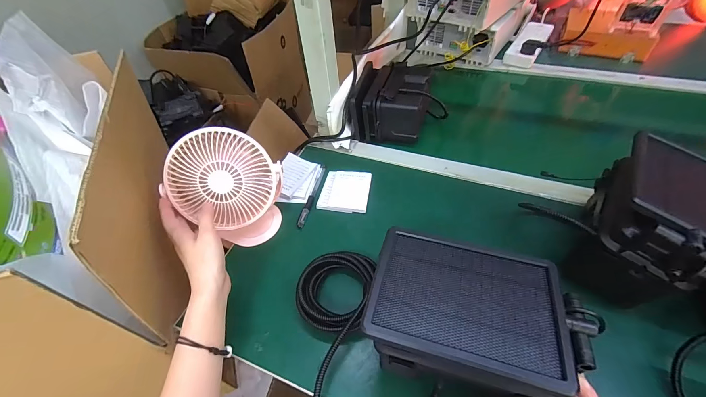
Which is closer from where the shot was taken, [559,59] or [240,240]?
[240,240]

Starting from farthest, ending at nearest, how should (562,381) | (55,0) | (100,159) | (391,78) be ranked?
(55,0)
(391,78)
(100,159)
(562,381)

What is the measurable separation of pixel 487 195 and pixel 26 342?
0.82 metres

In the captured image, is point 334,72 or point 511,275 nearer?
point 511,275

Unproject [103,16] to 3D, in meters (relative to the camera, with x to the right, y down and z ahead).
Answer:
(-1.081, -0.790, 1.319)

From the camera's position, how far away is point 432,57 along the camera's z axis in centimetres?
86.4

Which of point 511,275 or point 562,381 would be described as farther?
point 511,275

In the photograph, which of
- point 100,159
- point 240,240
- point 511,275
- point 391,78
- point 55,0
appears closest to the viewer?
point 511,275

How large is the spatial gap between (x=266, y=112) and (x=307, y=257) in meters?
0.78

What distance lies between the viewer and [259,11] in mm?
1349

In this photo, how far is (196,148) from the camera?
423 mm

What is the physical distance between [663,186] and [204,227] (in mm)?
532

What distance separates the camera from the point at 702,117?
0.99 m

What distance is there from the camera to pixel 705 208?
1.033 ft

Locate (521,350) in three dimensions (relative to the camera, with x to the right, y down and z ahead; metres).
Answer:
(0.134, 0.121, 0.242)

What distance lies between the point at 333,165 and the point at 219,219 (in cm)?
23.3

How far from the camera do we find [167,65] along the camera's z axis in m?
1.27

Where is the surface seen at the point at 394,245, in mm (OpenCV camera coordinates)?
(43, 48, 313)

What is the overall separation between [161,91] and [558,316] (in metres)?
1.42

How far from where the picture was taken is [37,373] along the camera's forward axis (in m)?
0.55

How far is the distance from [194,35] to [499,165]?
1.65 m

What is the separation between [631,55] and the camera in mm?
768

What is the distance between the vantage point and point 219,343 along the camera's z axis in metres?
0.35
